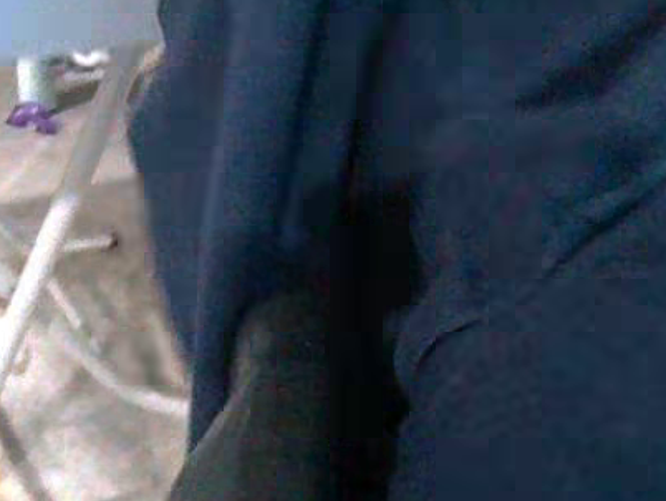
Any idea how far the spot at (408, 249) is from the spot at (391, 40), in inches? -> approx 1.2 in
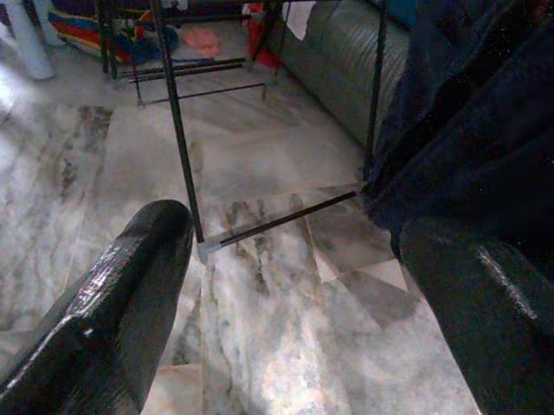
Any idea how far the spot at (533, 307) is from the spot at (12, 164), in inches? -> approx 45.8 in
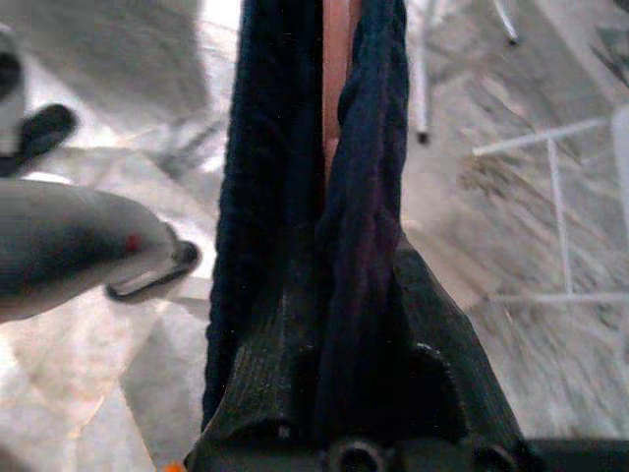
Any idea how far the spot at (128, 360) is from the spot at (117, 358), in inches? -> approx 0.8 in
